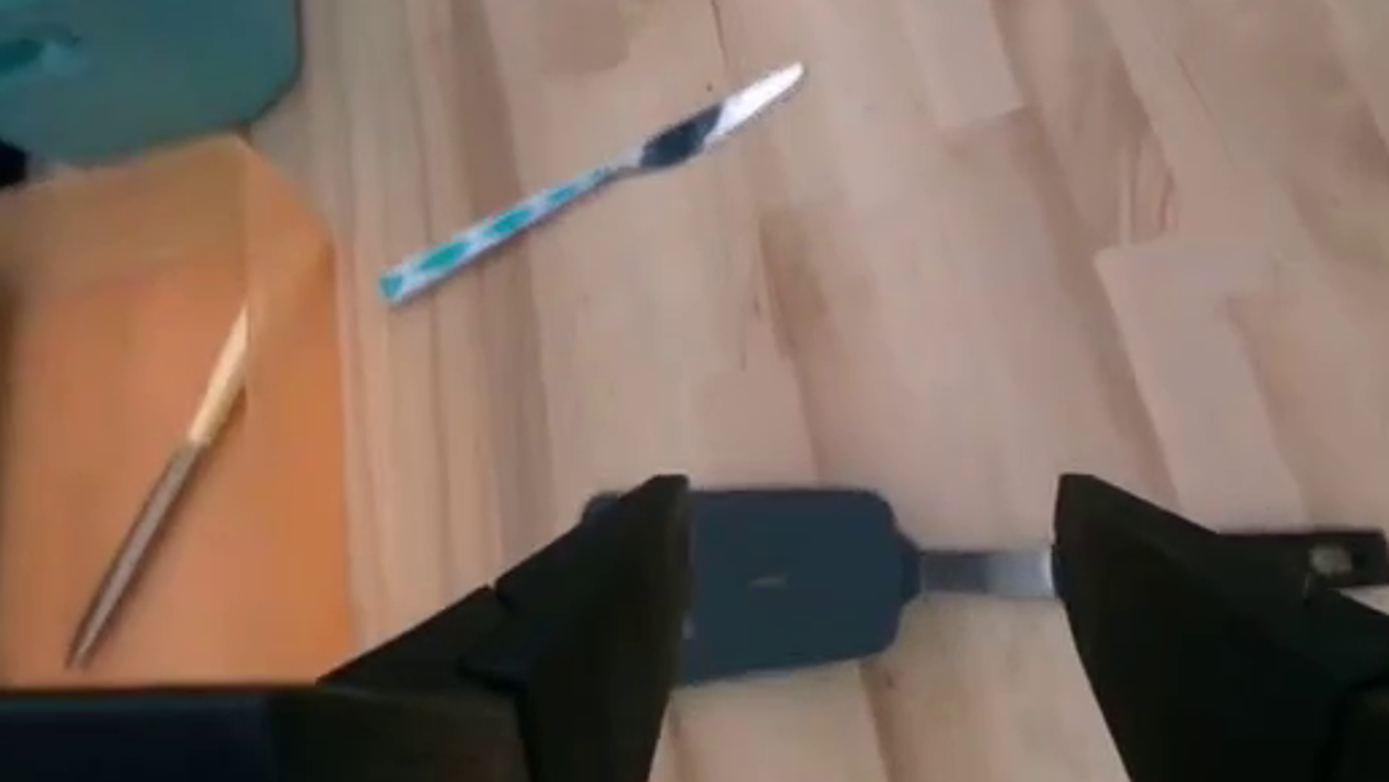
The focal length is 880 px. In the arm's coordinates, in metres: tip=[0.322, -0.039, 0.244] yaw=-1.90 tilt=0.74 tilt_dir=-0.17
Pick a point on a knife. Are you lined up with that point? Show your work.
Knife: pixel (702, 130)
Going straight down, the gripper lands at: (918, 653)
Gap right in the image ≈ -0.090 m
Gap up in the image ≈ 0.243 m
Image right, in the arm's axes = (cos(yaw), sin(yaw)) = (cos(-1.90), sin(-1.90)) = (-0.323, -0.946)
Image up, in the arm's axes = (-sin(yaw), cos(yaw)) = (0.946, -0.323)
Move = gap right × image right + gap up × image up = -0.090 × (-0.323, -0.946) + 0.243 × (0.946, -0.323) = (0.259, 0.007) m
New position = tip + move = (0.322, -0.039) + (0.259, 0.007) = (0.581, -0.032) m
Distance to move = √(0.259² + 0.007²) = 0.259 m
Lined up (within 0.02 m)? 0.259 ≥ 0.02, so no
